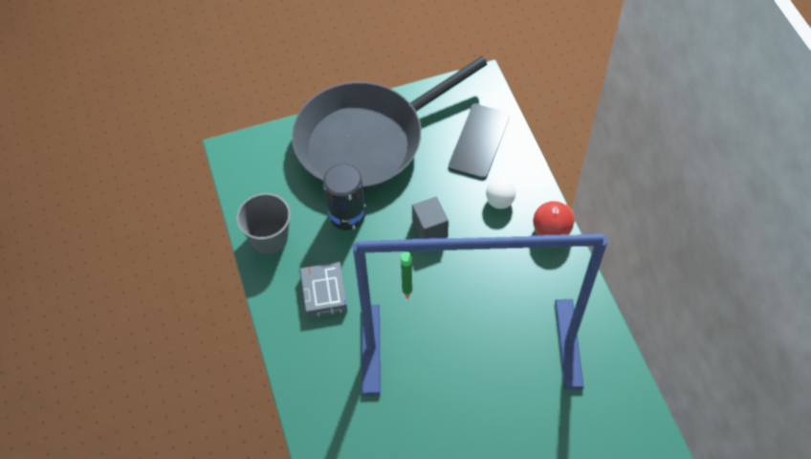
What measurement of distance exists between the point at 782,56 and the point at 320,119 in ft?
2.727

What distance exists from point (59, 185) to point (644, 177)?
1697mm

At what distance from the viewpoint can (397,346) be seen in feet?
5.240

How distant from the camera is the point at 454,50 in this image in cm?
303.2

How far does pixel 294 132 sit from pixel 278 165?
70mm

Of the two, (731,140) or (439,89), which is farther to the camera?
(439,89)

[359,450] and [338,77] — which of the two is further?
[338,77]

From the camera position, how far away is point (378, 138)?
181.0 centimetres

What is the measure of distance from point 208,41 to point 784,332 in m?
2.065

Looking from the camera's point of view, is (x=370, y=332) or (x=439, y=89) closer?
(x=370, y=332)

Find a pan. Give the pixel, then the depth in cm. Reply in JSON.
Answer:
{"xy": [365, 127], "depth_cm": 182.3}

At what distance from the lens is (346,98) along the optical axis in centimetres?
184.0

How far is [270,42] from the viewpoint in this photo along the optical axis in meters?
3.063

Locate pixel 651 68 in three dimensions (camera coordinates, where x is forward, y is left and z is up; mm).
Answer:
(1868, -481, 315)

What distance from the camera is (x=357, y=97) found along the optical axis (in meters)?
1.840

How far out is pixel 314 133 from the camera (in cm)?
181.8

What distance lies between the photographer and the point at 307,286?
1627 mm

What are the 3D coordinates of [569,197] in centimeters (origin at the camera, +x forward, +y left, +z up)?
(274.5, -47.1, 9.2)

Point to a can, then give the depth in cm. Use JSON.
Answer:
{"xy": [344, 196], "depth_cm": 161.2}
